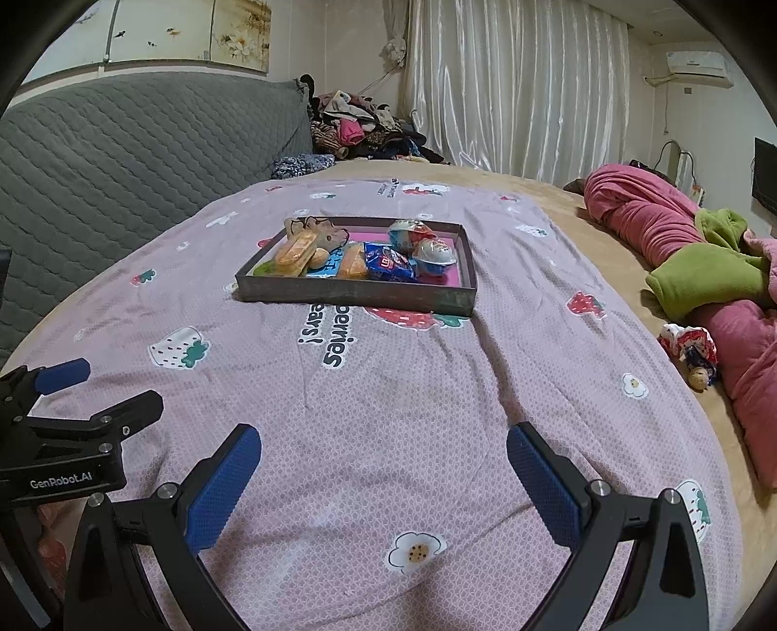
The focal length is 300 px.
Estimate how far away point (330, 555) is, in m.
0.133
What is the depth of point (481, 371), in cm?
24.6
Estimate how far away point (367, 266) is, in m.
0.357
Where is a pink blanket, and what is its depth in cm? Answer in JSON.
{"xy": [619, 207], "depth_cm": 61.4}
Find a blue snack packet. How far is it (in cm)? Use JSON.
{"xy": [384, 261], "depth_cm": 34.8}
